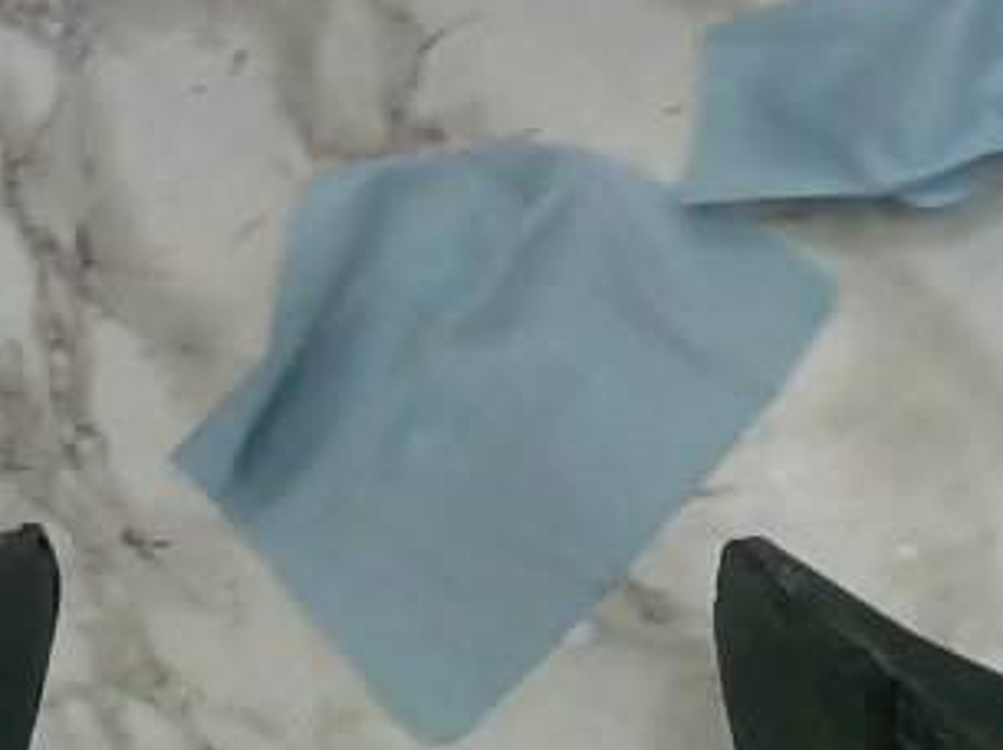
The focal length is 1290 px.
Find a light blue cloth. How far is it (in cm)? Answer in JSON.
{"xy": [524, 350], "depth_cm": 30.3}
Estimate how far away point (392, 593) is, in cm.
29.9
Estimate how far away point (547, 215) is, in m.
0.312
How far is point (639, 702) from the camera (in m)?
0.272
